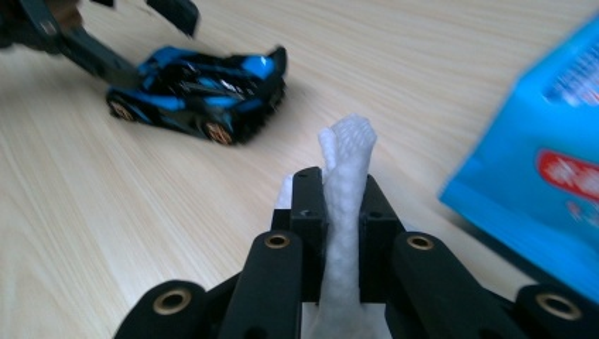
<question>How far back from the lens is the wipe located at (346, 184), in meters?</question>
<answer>0.092 meters</answer>
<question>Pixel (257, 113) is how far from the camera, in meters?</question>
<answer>0.190 meters</answer>
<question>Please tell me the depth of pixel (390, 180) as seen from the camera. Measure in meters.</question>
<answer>0.163 meters</answer>
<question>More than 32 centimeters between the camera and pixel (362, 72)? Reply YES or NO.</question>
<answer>NO</answer>
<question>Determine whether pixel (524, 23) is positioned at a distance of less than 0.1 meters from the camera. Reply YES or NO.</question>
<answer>NO</answer>
